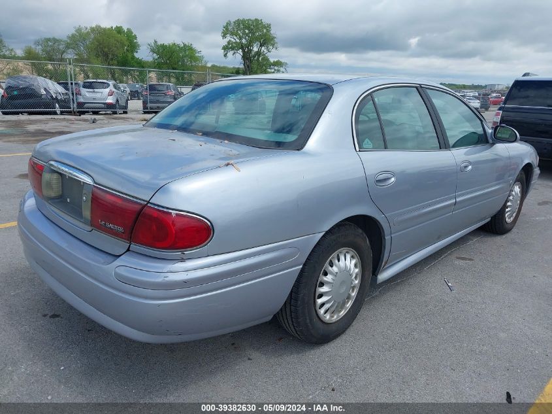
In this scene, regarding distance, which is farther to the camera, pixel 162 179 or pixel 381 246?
pixel 381 246

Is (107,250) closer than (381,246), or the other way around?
(107,250)

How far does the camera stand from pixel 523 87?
851 cm

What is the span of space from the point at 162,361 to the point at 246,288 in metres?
0.78

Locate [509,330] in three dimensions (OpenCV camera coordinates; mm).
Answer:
(1542, 816, 2984)

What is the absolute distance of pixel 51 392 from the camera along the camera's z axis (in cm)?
220

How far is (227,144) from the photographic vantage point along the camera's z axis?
8.45ft

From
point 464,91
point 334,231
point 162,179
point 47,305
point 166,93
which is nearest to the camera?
point 162,179

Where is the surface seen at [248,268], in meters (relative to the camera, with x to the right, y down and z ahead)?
(-0.13, 0.28, 2.09)

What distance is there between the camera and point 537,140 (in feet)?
26.2

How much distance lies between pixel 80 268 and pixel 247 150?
1.02m

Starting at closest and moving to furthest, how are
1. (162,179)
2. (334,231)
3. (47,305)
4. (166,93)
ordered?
(162,179) → (334,231) → (47,305) → (166,93)

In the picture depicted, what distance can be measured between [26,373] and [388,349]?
6.53 feet

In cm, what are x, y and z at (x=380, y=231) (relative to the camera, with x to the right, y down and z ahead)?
(67, 15, 288)

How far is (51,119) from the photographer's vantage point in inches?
647

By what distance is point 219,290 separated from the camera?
2.02 m

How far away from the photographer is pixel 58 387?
7.32ft

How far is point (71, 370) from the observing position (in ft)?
7.77

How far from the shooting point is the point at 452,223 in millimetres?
3680

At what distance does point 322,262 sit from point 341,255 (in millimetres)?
218

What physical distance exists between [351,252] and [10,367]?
1947mm

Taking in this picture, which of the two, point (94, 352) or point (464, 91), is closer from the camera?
point (94, 352)

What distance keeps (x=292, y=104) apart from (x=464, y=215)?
76.0 inches
